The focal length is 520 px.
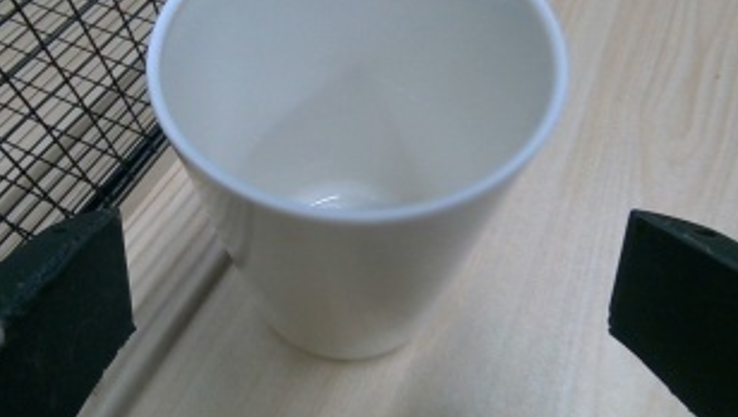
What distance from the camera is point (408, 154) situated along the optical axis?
0.517 ft

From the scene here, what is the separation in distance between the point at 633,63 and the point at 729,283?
7.34 inches

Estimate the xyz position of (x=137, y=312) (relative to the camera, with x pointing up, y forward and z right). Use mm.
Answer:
(-35, 168, -77)

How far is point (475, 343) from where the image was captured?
170 mm

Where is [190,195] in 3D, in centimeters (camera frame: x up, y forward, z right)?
(0.5, 19.0, -6.7)

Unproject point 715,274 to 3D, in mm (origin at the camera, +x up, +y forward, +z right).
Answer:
(-9, 78, 49)

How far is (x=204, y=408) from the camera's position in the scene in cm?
15.5

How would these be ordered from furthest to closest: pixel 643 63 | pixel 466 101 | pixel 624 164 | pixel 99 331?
1. pixel 643 63
2. pixel 624 164
3. pixel 466 101
4. pixel 99 331

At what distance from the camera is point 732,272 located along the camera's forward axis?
75 mm

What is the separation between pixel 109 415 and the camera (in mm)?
152

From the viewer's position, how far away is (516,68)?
10.3 centimetres

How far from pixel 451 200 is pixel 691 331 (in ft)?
0.141

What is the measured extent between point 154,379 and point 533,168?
0.153 meters

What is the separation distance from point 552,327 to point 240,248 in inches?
4.57

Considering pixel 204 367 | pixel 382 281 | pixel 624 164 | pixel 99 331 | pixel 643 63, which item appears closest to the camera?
pixel 99 331

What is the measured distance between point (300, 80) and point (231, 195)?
6.7cm

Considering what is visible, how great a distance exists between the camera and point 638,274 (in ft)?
0.302

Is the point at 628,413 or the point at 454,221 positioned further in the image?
the point at 628,413

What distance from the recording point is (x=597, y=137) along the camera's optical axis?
21.3 centimetres

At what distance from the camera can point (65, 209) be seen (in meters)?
0.178

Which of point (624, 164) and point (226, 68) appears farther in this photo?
point (624, 164)

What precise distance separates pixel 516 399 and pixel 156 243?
129 millimetres

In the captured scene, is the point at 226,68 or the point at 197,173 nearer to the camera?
the point at 197,173
